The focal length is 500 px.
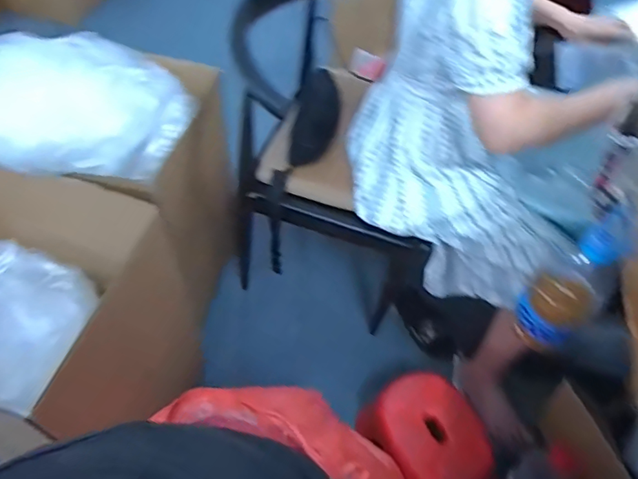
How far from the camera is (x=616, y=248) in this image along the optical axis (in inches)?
24.19

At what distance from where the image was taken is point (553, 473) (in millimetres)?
957

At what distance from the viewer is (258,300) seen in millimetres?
1333

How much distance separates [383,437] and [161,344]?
0.502m

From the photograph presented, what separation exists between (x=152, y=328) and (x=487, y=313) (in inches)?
30.72

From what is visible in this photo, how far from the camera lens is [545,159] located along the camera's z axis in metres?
1.192

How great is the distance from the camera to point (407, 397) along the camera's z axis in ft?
3.546

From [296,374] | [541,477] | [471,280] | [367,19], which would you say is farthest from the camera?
[367,19]

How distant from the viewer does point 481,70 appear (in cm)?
71.1

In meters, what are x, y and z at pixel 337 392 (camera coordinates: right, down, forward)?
(0.047, 0.390, 1.289)

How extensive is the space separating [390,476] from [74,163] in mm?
736

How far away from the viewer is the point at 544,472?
36.63 inches

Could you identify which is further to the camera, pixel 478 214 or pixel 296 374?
pixel 296 374

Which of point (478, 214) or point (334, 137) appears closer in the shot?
point (478, 214)

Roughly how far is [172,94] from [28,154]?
28.5cm

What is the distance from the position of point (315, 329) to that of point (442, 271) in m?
0.403

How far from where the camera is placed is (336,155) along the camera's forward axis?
113.3 centimetres

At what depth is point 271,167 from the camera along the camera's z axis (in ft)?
3.551

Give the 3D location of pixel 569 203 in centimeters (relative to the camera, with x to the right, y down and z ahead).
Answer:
(56.6, -8.2, 114.2)

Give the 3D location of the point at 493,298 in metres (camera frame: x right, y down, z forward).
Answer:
(0.363, 0.122, 1.050)

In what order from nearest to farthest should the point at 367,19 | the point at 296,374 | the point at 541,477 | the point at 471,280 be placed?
the point at 541,477 < the point at 471,280 < the point at 296,374 < the point at 367,19

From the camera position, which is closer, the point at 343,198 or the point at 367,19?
the point at 343,198

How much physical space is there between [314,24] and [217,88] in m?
0.332
